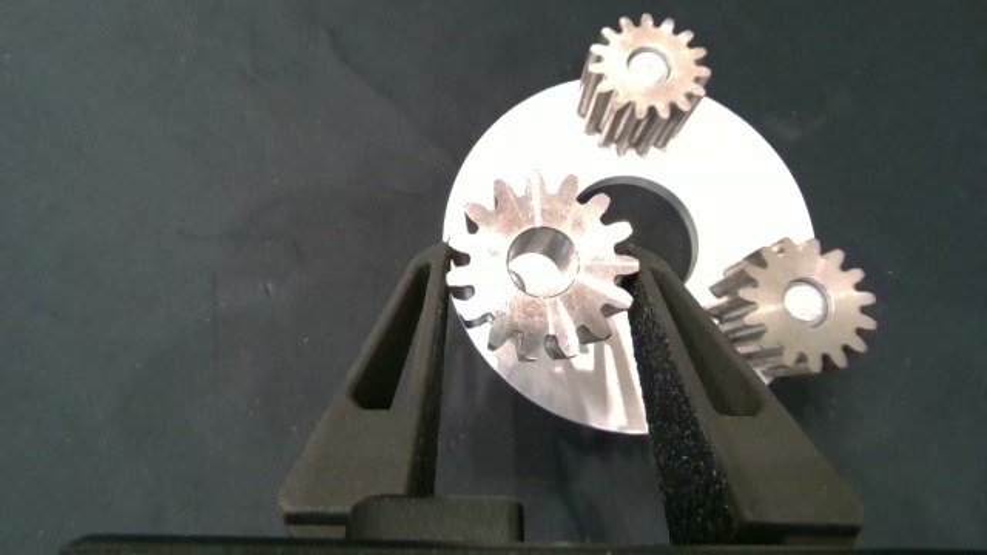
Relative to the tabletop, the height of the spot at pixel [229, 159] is 0.0 cm.
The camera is 18.4 cm above the tabletop.
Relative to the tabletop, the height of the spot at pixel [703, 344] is 9.3 cm.
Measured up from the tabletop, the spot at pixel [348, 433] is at 11.0 cm.
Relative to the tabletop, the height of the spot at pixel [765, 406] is 10.6 cm.
